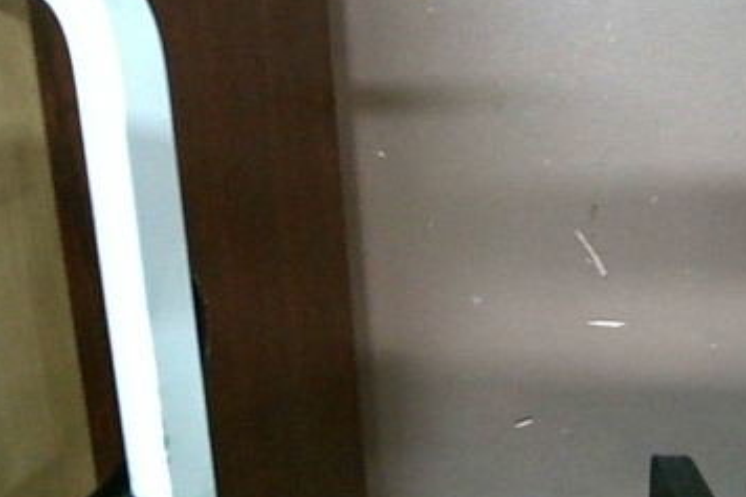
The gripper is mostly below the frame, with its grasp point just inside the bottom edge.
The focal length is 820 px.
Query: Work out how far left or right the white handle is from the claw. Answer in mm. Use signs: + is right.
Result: -41
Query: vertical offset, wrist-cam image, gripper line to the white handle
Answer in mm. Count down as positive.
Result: -89
